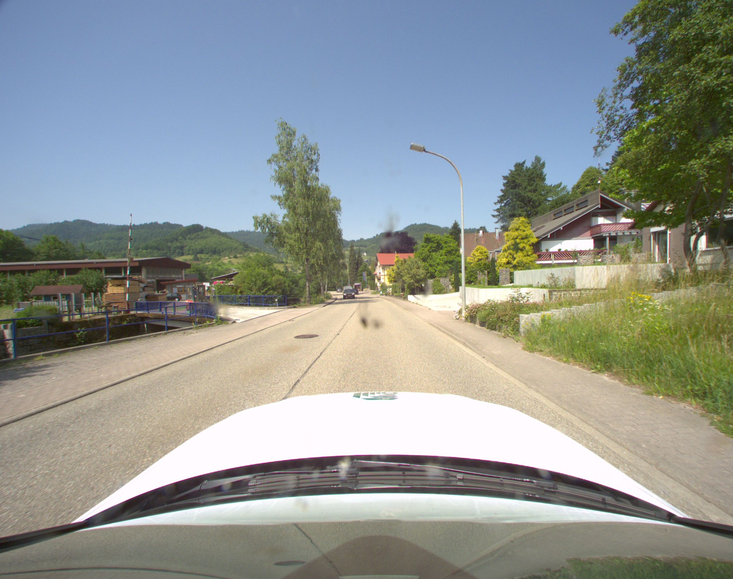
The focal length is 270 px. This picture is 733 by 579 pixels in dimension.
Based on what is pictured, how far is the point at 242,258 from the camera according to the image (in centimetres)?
3984

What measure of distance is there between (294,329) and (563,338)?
29.2ft

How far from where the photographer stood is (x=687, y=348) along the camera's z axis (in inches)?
145

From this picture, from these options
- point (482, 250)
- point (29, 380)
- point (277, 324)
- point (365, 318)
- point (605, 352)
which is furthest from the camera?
point (482, 250)

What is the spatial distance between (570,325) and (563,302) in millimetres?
1164

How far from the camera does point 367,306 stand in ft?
78.9

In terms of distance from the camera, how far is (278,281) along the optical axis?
39.2m

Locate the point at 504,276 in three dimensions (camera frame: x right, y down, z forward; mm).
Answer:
(13750, -1121, 28431)

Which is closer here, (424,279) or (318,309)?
(318,309)

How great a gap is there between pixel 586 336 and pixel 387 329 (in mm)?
6269

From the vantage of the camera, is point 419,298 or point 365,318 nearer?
point 365,318

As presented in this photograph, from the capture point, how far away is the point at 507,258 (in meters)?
29.7

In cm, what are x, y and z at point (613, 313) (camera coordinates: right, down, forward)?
(520, 54, 589)

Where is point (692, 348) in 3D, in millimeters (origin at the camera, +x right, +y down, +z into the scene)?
(4242, 793, 3630)

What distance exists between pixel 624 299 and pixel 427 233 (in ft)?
114

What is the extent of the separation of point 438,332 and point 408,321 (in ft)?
11.8

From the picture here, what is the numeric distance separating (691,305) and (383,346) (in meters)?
6.07

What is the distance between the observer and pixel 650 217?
12095 mm

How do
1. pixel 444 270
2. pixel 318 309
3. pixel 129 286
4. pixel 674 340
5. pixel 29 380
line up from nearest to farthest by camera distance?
pixel 674 340
pixel 29 380
pixel 318 309
pixel 129 286
pixel 444 270

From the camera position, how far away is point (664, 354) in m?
3.85

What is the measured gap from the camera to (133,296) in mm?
27372

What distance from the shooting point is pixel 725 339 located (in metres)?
3.51

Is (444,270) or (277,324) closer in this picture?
(277,324)
